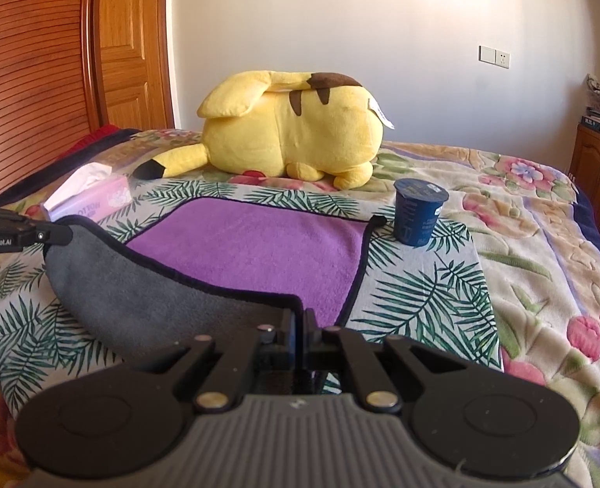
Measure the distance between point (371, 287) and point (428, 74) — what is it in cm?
136.6

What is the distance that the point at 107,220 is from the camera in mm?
392

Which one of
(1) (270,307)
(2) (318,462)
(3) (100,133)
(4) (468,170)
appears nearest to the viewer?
(2) (318,462)

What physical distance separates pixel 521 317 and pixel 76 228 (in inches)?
17.70

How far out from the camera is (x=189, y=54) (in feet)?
4.809

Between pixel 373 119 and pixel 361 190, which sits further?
pixel 361 190

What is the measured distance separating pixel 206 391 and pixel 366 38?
156.5 cm

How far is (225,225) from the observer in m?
0.364

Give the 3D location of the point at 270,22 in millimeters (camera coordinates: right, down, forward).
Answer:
(-160, -1212, 1236)

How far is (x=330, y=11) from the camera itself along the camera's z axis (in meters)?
1.119

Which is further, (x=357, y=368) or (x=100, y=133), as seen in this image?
(x=100, y=133)

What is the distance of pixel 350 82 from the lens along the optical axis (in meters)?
0.497

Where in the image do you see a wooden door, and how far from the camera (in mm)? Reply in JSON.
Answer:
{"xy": [130, 61], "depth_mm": 1218}

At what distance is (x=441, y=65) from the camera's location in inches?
43.19

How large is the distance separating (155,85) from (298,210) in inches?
67.22

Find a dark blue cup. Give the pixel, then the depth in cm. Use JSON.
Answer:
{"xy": [418, 216], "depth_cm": 30.9}

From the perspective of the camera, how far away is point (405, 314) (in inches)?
9.53

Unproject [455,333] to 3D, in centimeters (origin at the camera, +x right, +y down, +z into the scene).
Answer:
(13.8, 7.9, 22.1)

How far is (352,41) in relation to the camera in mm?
1184
